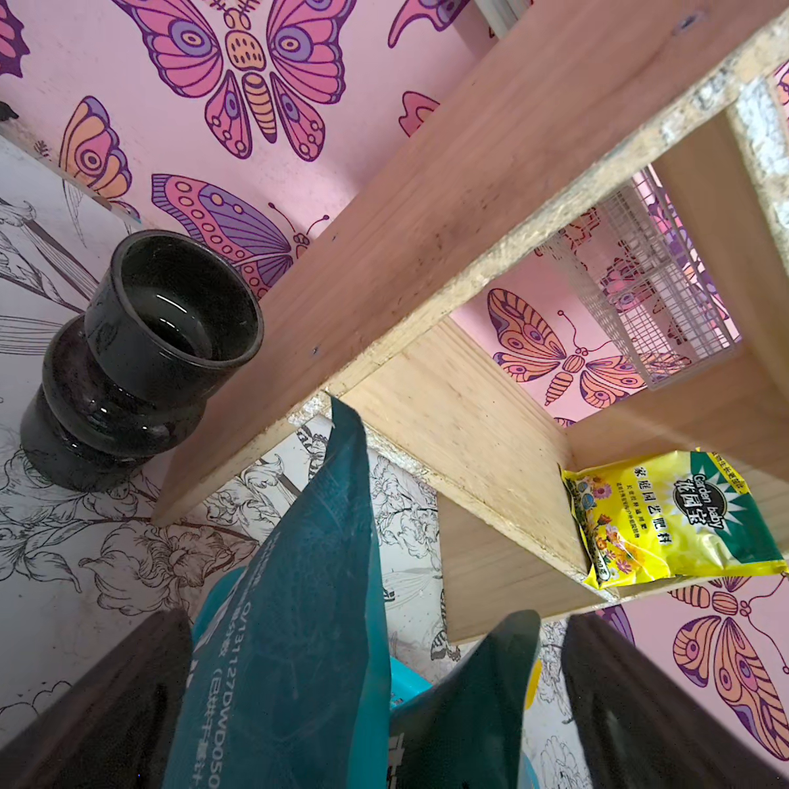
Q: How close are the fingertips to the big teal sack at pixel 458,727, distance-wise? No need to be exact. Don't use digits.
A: Seven centimetres
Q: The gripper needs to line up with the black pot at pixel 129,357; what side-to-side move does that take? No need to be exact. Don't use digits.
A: Left by thirteen centimetres
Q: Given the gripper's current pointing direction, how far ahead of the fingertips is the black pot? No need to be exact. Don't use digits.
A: Fifteen centimetres
